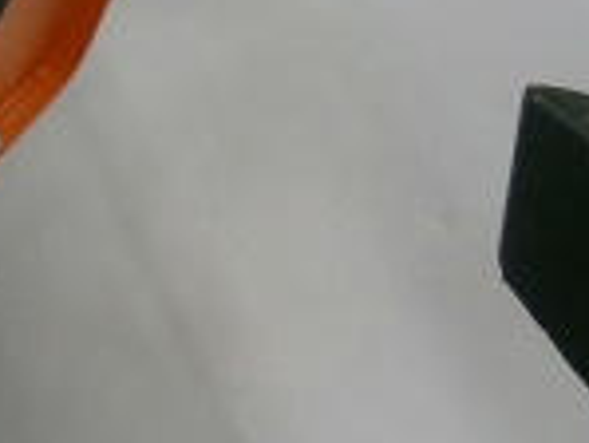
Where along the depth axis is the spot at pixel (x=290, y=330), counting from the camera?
approximately 25.8 centimetres
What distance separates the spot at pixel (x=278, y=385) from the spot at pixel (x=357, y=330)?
approximately 2.8 centimetres
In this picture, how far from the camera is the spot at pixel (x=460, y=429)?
approximately 24.3 centimetres
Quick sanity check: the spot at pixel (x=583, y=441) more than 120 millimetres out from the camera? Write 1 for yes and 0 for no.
1
